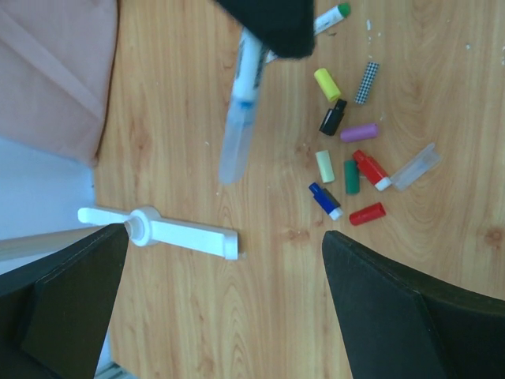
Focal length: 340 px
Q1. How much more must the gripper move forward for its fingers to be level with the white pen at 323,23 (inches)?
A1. It's 9.3 inches.

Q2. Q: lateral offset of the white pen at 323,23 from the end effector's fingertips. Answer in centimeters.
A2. About 8.7 centimeters to the right, I think.

